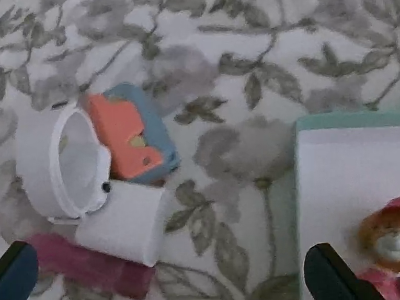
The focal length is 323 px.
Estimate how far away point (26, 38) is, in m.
0.294
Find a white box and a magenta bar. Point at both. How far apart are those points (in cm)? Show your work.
White box: at (122, 226), depth ≈ 16.5 cm
Magenta bar: at (91, 264), depth ≈ 17.5 cm
Difference in the image plane ≈ 3.3 cm
Depth difference = 17.5 - 16.5 = 1.0 cm
Distance = √(difference in the image plane² + depth difference²) = √(3.3² + 1.0²) = 3.4 cm
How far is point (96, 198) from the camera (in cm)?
16.6
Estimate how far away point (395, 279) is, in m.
0.122
